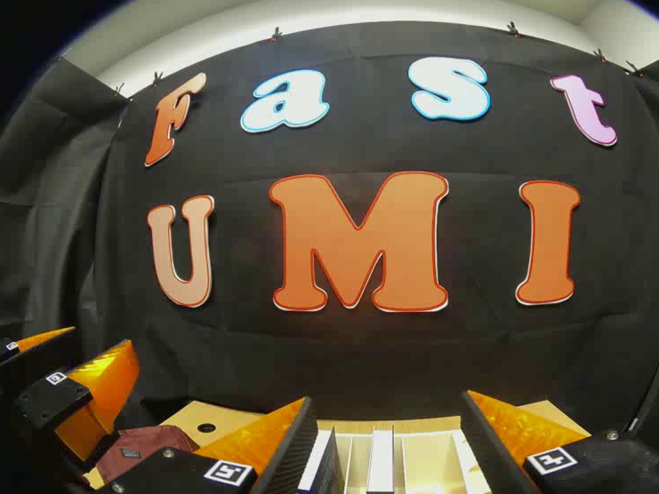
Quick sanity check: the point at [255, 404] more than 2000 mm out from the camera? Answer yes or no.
No.
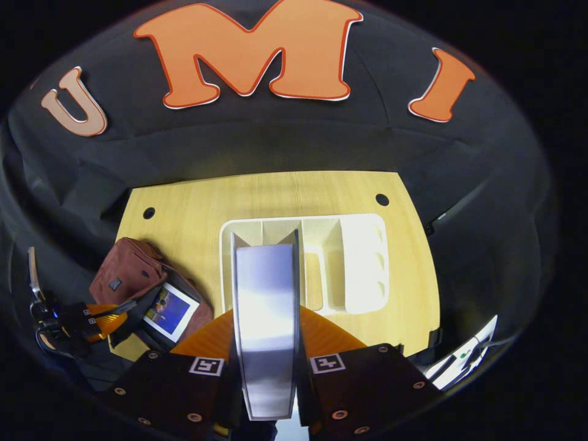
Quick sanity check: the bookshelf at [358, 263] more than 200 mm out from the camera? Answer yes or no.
Yes.
